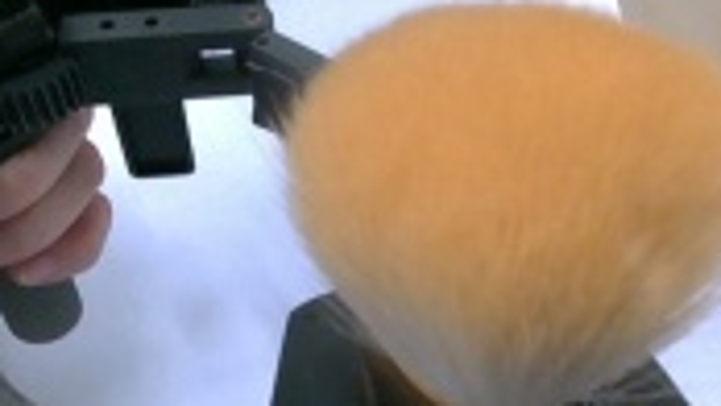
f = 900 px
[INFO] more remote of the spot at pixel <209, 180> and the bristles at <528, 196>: The spot at pixel <209, 180>
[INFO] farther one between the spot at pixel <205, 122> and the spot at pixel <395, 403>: The spot at pixel <205, 122>
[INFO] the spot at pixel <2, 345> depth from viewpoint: 15 inches
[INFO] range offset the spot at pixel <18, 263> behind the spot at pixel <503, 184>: 7 inches
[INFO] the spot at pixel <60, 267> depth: 10 inches
